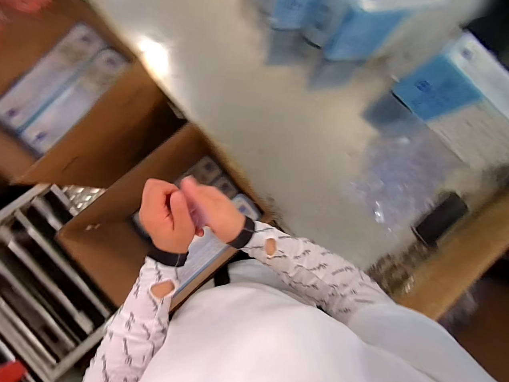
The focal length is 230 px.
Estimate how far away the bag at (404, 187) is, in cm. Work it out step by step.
Endpoints: (439, 139), (366, 211)
True size: about 27.7 cm
Apparent size = sqrt((439 - 366)^2 + (211 - 139)^2) = 103 px
Depth = focal length * true size / apparent size = 230 * 27.7 / 103 = 61.9 cm
